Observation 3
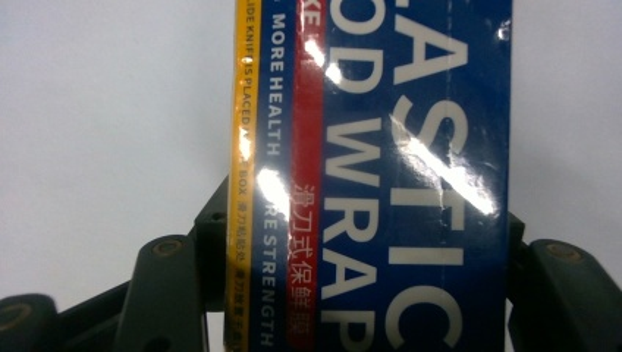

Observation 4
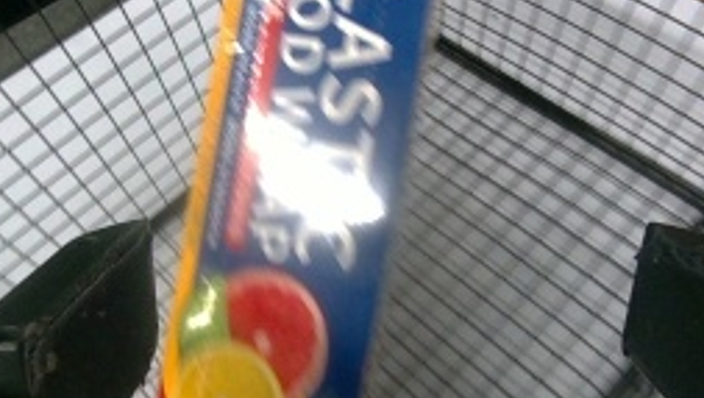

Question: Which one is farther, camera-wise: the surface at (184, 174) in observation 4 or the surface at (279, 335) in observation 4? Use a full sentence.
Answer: Between the surface at (184, 174) in observation 4 and the surface at (279, 335) in observation 4, the object deeper in the scene is the surface at (184, 174) in observation 4.

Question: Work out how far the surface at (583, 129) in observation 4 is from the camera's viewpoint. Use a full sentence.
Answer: The distance between the camera and the surface at (583, 129) in observation 4 comes out to 11.8 inches.

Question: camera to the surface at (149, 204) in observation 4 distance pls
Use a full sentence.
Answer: The camera is separated from the surface at (149, 204) in observation 4 by 11.7 inches.

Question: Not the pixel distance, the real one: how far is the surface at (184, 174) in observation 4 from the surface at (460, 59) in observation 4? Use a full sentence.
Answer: As the crow flies, the surface at (184, 174) in observation 4 to the surface at (460, 59) in observation 4 is 6.2 inches.

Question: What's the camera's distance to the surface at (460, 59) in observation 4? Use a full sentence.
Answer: In camera coordinates, the surface at (460, 59) in observation 4 has a depth of 13.1 inches.

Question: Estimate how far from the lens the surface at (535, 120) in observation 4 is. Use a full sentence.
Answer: The picture puts the surface at (535, 120) in observation 4 at a depth of 12.1 inches.

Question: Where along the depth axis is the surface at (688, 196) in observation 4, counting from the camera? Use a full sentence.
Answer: Relative to the camera, the surface at (688, 196) in observation 4 sits at a depth of 10.9 inches.

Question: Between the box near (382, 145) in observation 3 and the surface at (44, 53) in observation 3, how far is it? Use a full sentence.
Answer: The estimated distance from the box near (382, 145) in observation 3 to the surface at (44, 53) in observation 3 is 5.6 inches.

